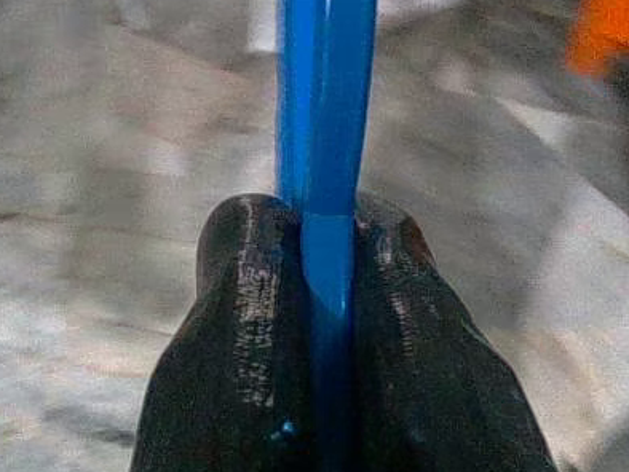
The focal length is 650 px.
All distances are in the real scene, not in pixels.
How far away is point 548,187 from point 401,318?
101.6 centimetres

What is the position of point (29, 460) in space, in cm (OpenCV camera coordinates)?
(-33.3, 26.2, 74.4)

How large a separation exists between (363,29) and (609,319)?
3.017 feet

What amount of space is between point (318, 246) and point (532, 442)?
2.9cm

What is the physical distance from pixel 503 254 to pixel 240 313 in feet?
3.025

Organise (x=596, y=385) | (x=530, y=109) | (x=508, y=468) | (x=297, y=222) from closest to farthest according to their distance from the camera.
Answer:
1. (x=508, y=468)
2. (x=297, y=222)
3. (x=596, y=385)
4. (x=530, y=109)

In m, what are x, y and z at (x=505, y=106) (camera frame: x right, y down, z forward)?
(0.326, -0.226, 1.126)

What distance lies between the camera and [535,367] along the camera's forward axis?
0.853 meters

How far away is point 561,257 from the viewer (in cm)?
94.6

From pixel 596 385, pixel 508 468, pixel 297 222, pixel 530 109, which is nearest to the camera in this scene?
pixel 508 468

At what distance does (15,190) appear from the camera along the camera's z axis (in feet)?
3.064

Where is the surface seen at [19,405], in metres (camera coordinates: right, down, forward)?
(-0.361, 0.208, 0.776)

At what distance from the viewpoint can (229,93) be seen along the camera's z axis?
110.0 cm

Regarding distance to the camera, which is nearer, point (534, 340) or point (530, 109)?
point (534, 340)

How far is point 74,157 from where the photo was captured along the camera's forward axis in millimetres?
979

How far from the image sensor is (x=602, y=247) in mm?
957

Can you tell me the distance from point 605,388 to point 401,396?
2.877 feet

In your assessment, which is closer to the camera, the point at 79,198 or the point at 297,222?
the point at 297,222

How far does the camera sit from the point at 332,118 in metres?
0.072

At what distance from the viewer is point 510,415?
0.210ft

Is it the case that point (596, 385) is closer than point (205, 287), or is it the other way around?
point (205, 287)

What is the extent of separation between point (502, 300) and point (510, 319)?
0.094ft

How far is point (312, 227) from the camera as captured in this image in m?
0.076
